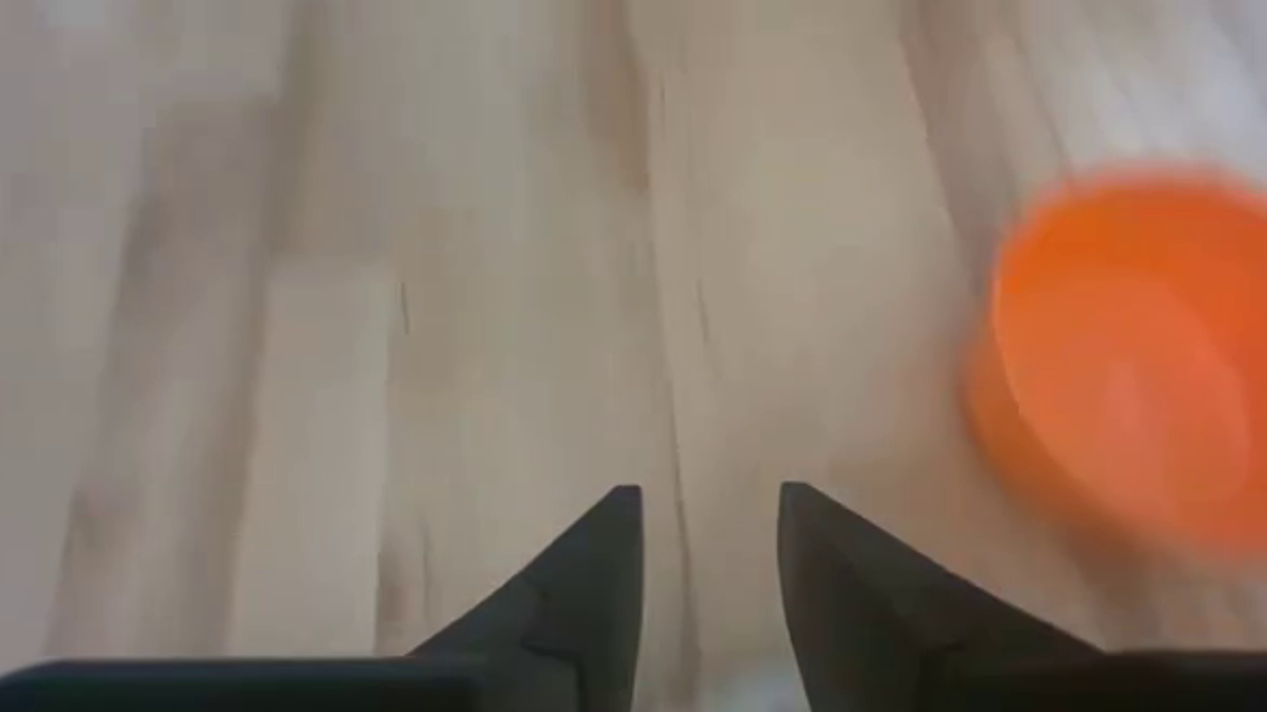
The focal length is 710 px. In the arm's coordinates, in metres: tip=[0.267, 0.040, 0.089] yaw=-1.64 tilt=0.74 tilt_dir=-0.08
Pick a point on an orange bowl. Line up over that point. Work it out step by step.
Orange bowl: pixel (1157, 359)
Going straight down, the gripper lands at: (682, 589)
Gap right in the picture: about 0.160 m
Gap up in the picture: about 0.074 m
Picture right, in the arm's axes = (cos(yaw), sin(yaw)) = (cos(-1.64), sin(-1.64)) = (-0.069, -0.998)
Picture up, in the arm's axes = (-sin(yaw), cos(yaw)) = (0.998, -0.069)
Move = gap right * picture right + gap up * picture up = 0.160 * (-0.069, -0.998) + 0.074 * (0.998, -0.069) = (0.063, -0.165) m
Goal = tip + move = (0.267, 0.040) + (0.063, -0.165) = (0.330, -0.125) m
Distance to move = sqrt(0.063^2 + (-0.165)^2) = 0.177 m
Lined up to begin with (within 0.02 m)? 0.177 >= 0.02, so no
